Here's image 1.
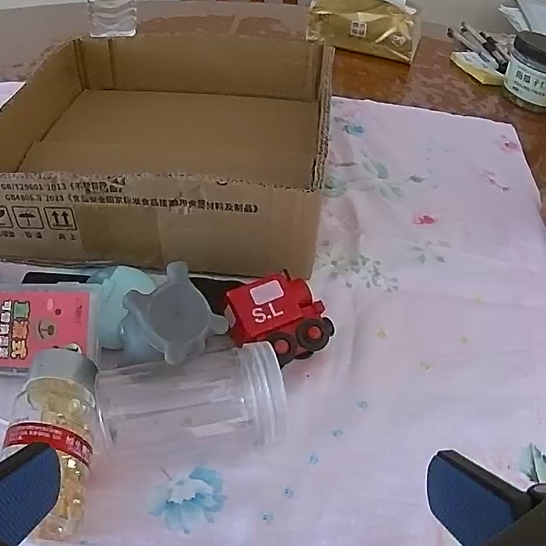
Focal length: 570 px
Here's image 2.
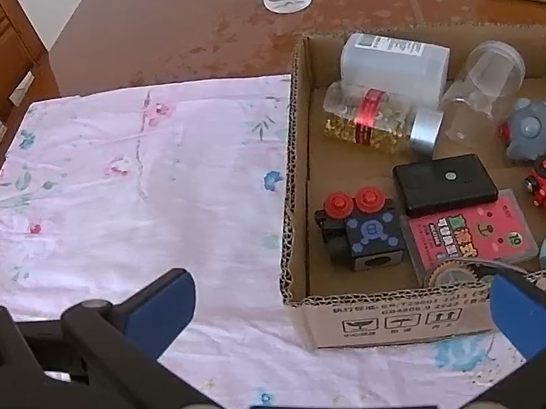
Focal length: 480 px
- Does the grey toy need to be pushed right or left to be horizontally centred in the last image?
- left
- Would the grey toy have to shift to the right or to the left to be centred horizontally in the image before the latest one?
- right
